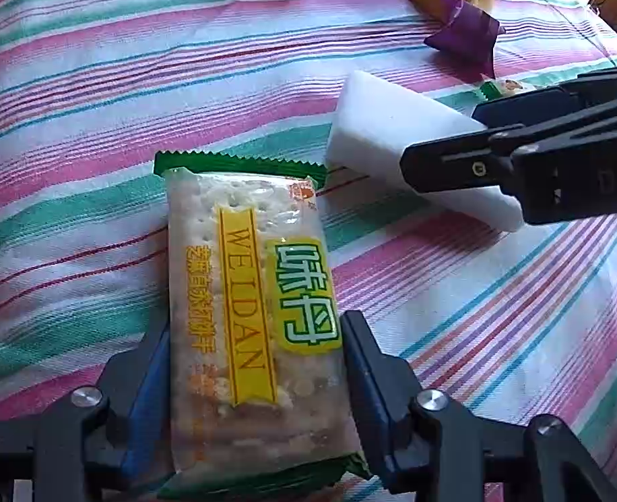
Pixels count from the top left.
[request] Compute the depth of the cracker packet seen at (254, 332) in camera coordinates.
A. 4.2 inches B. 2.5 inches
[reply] A
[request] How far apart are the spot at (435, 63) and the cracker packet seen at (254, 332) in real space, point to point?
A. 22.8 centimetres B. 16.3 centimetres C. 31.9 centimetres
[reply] A
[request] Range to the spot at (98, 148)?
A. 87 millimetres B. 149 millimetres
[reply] B
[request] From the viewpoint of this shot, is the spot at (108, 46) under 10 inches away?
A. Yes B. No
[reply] A
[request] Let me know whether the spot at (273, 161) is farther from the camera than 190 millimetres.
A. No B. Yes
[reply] A
